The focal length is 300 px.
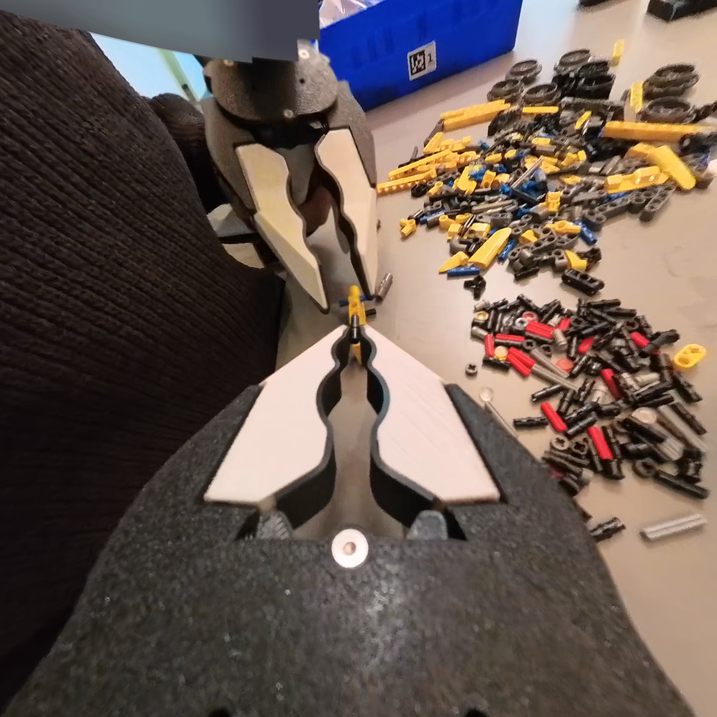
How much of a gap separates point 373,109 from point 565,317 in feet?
1.54

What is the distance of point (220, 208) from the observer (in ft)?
1.30

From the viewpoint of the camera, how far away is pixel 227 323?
0.20 m

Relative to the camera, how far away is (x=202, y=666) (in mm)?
40

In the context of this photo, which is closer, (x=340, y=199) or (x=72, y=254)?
(x=72, y=254)

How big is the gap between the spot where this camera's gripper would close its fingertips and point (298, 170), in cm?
13.3

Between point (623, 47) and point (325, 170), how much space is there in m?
0.46

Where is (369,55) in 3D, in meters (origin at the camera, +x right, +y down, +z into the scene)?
(0.015, -0.414, 0.410)

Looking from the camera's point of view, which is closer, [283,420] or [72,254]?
[283,420]

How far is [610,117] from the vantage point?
27.5 centimetres

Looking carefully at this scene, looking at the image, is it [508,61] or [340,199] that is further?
[508,61]

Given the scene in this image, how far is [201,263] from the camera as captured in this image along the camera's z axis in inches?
7.17

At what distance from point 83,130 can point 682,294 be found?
0.33 m

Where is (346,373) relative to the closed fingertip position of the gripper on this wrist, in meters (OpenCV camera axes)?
(-0.008, 0.025, 0.060)

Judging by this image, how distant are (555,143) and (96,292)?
14.14 inches

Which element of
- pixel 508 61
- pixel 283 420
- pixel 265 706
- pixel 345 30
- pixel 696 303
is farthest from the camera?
pixel 508 61

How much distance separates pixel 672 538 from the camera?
124 millimetres

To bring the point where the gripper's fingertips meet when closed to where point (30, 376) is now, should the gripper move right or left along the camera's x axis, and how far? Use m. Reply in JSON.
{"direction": "left", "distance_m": 0.117}

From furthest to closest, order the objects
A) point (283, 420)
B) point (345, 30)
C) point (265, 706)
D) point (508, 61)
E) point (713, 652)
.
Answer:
point (508, 61), point (345, 30), point (713, 652), point (283, 420), point (265, 706)

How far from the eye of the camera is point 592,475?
0.449 feet

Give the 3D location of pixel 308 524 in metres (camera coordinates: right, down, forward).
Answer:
(-0.027, 0.090, 0.163)

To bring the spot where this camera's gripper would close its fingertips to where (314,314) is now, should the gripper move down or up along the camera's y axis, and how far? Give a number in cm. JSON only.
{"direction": "up", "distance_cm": 2.3}

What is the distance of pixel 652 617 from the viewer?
0.373ft

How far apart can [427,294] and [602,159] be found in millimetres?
192

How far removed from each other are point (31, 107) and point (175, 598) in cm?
18.6

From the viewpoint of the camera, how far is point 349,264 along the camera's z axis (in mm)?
278

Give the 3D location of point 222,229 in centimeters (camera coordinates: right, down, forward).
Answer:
(-16.1, -15.4, 35.7)
